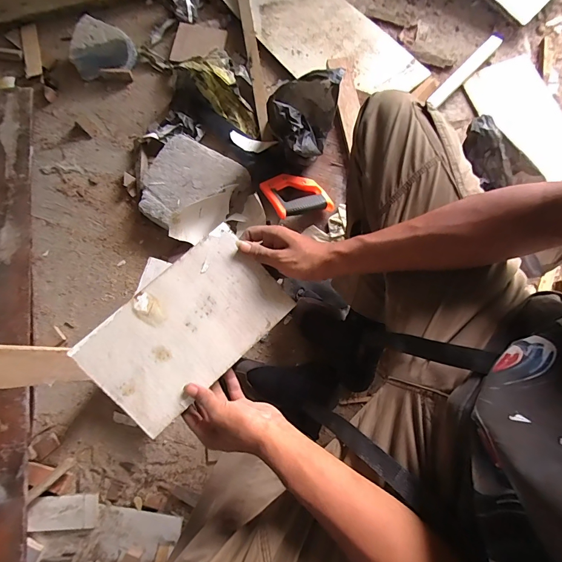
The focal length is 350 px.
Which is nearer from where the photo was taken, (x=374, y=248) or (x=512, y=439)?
(x=512, y=439)

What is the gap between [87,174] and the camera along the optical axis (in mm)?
820

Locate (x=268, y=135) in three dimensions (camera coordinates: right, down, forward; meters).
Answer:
(-0.029, -0.346, 0.819)

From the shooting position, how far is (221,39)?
86.1 cm

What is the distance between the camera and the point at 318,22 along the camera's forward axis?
2.943 feet

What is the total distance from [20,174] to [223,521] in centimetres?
82.0

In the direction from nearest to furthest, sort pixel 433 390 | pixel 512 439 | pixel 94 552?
pixel 512 439, pixel 433 390, pixel 94 552

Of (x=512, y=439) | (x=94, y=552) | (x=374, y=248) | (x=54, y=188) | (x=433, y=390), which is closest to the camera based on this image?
(x=512, y=439)

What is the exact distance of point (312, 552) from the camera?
36.1 cm

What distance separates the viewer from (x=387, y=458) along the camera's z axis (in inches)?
14.97

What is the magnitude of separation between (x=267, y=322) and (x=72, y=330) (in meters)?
0.512

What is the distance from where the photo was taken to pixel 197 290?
450 millimetres

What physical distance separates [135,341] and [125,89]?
29.08 inches

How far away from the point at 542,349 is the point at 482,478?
0.124 metres

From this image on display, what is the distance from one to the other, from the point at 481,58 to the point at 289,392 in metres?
0.938

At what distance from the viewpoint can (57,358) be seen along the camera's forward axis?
51.8cm

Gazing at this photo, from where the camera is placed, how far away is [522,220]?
356mm

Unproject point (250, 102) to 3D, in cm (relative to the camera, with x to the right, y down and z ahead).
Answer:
(-7.4, -43.2, 83.3)

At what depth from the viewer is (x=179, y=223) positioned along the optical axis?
0.727 meters

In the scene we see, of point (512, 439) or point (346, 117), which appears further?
point (346, 117)

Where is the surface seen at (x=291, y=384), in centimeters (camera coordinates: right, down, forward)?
(2.0, 19.3, 64.2)

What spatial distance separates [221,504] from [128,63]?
0.973 m

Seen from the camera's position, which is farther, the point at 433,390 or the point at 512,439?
the point at 433,390
